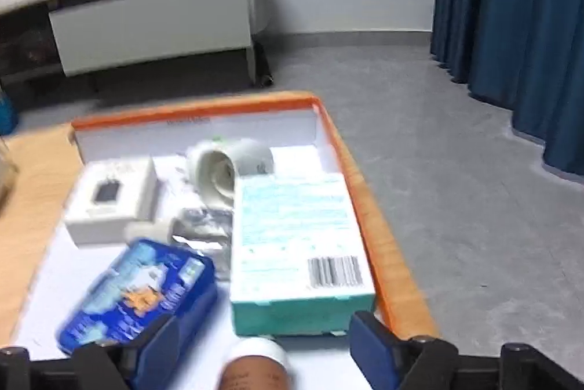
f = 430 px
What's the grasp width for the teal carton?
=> 70 millimetres
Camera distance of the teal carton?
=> 228 millimetres
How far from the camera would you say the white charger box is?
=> 306 millimetres
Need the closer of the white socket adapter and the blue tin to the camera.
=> the blue tin
